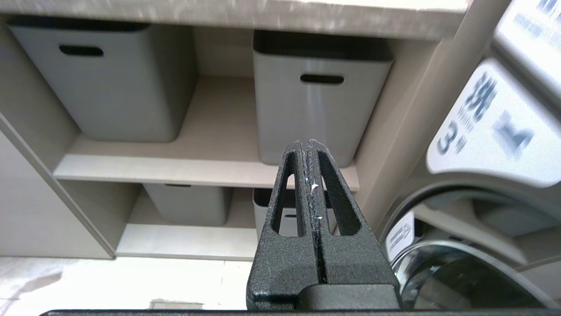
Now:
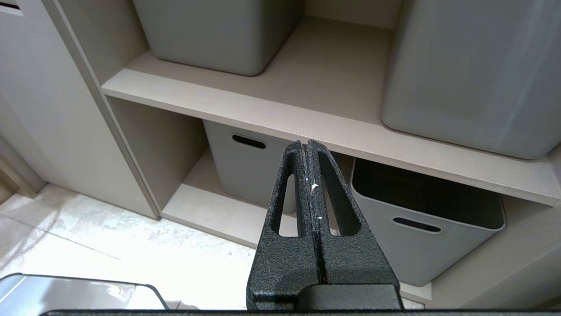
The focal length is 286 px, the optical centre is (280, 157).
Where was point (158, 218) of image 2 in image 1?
[114, 257]
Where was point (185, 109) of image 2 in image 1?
[126, 179]
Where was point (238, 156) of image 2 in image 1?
[171, 194]
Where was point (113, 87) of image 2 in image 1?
[63, 172]
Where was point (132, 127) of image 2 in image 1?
[80, 194]
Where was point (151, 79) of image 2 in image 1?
[92, 159]
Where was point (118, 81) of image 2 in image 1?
[66, 167]
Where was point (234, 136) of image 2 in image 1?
[165, 184]
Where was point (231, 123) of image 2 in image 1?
[162, 181]
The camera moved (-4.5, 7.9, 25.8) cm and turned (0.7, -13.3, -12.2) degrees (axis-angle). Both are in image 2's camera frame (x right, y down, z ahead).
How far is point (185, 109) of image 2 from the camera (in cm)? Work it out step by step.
In image 1: (126, 179)
Lens distortion: small
Without the rotation = (126, 179) rotated by (-0.7, 13.3, 12.2) degrees = (202, 157)
Parallax in y = 157 - 109 = 48 px
Pixels from centre = 157 - 157 = 0 px
Depth = (focal length * move down - pixels from centre * move ahead) / parallax = (286 * 7.9 - 0 * 25.8) / 48 = (2259.4 - 0) / 48 = 2259.4 / 48 = 47.1 cm
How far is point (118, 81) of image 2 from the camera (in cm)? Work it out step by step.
In image 1: (66, 167)
Lens distortion: small
Without the rotation = (66, 167) rotated by (-0.7, 13.3, 12.2) degrees = (157, 136)
Parallax in y = 136 - 81 = 55 px
Pixels from centre = 136 - 157 = -21 px
Depth = (focal length * move down - pixels from centre * move ahead) / parallax = (286 * 7.9 - (-21) * 25.8) / 55 = (2259.4 - (-541.8)) / 55 = 2801.2 / 55 = 50.9 cm
